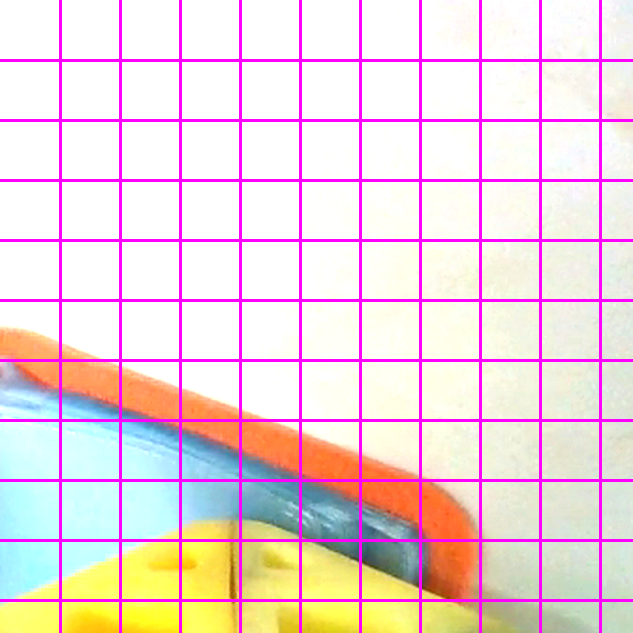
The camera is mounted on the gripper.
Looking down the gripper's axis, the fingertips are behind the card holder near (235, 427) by 8mm.
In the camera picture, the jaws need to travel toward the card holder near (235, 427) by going up.
